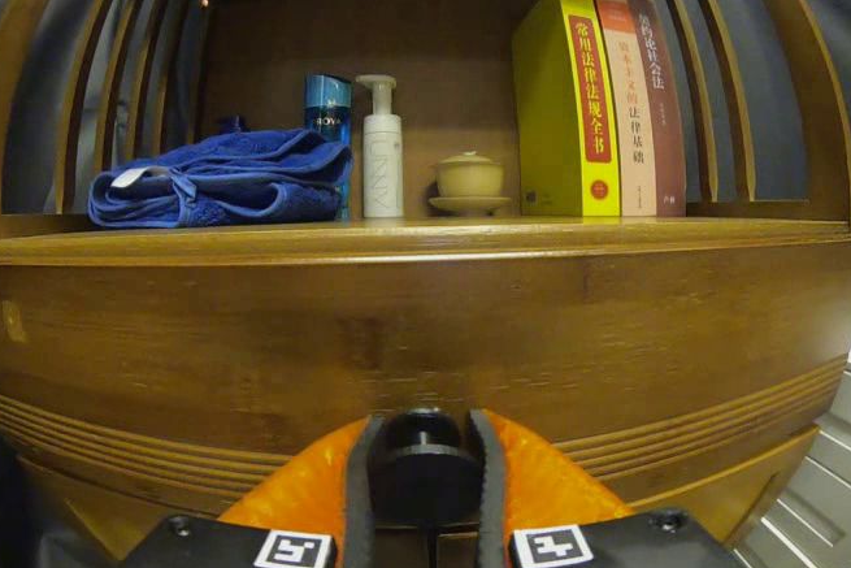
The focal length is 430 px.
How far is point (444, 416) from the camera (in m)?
0.14
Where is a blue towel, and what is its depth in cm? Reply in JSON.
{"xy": [252, 177], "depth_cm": 24.5}
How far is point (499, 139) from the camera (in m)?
0.53
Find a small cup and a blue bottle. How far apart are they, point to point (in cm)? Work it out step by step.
Small cup: at (465, 174), depth ≈ 44.6 cm
Blue bottle: at (328, 105), depth ≈ 44.3 cm
Difference across the image ≈ 17.9 cm
Depth difference = 44.6 − 44.3 = 0.3 cm
Distance = √(difference across the image² + depth difference²) = √(17.9² + 0.3²) = 17.9 cm
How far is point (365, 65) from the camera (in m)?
0.51
